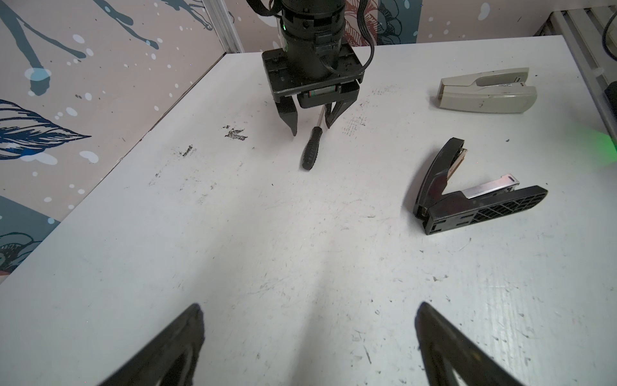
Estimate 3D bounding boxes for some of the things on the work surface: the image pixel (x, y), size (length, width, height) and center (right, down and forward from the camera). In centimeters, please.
black stapler: [438, 212], [9.6, 9.0, 3.0], [15.1, 0.3, 22.2] cm

